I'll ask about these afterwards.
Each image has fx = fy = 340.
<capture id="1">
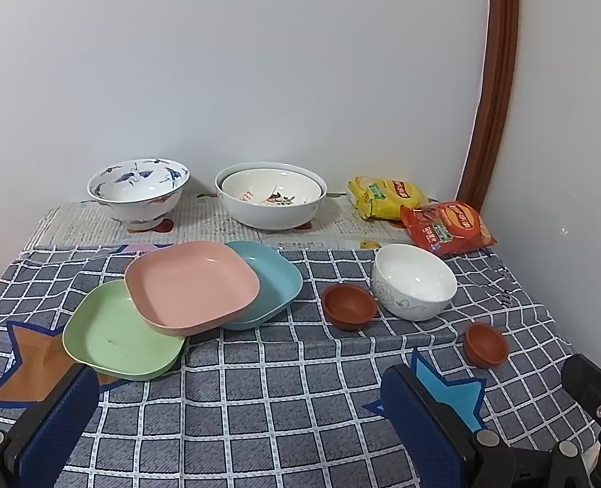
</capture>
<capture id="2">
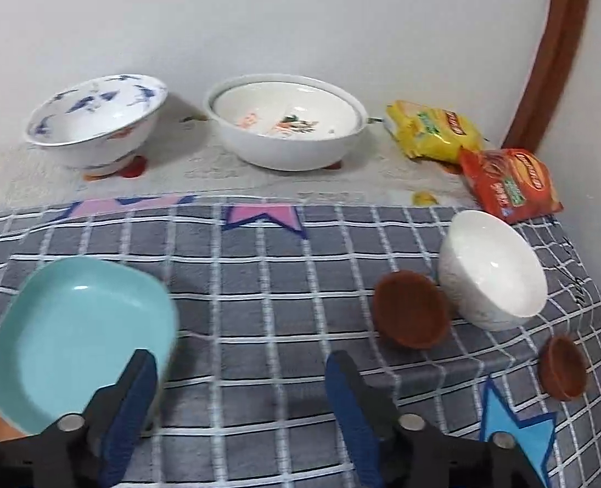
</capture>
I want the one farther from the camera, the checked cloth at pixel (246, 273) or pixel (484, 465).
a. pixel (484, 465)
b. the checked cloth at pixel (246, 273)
b.
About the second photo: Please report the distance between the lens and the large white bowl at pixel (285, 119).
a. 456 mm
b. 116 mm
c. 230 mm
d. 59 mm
a.
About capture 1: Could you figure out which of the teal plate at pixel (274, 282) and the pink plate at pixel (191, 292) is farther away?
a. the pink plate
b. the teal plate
b.
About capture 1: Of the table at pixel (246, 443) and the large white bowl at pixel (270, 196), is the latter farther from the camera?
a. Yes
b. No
a.
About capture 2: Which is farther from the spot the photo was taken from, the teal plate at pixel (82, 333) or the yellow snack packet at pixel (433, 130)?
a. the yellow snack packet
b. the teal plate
a.
